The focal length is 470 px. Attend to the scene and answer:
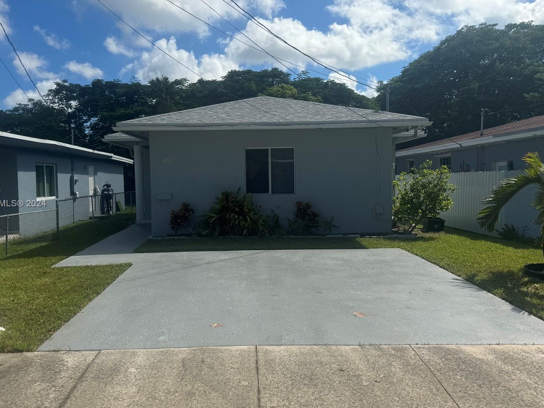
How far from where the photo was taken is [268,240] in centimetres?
1088

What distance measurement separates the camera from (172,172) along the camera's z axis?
11.6 meters

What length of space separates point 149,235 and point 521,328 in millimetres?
9508

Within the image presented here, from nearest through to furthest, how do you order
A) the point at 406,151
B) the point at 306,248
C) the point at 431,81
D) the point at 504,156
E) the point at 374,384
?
1. the point at 374,384
2. the point at 306,248
3. the point at 504,156
4. the point at 406,151
5. the point at 431,81

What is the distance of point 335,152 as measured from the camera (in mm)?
11869

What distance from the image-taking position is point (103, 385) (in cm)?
377

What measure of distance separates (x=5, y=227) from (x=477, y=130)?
3174 cm

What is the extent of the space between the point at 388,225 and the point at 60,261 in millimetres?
7749

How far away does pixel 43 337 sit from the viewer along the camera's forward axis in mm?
4807

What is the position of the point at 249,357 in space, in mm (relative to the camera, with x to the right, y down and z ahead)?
(-207, 1409, 4342)

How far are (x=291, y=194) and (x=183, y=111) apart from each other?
149 inches

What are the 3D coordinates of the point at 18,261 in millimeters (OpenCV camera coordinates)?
(-4911, 1114, 8957)

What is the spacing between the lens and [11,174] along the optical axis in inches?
534

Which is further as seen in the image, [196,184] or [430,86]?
[430,86]

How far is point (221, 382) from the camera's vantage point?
3.84 metres

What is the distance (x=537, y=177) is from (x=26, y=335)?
7314 mm

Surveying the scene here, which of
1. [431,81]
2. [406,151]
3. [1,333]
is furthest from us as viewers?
[431,81]

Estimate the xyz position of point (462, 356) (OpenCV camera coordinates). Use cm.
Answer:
(173, 139, 441)

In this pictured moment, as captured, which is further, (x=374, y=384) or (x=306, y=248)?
(x=306, y=248)

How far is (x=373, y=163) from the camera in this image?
11.9 meters

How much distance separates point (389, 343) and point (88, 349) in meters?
2.93

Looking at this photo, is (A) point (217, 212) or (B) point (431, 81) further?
(B) point (431, 81)

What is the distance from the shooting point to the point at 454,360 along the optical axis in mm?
4318
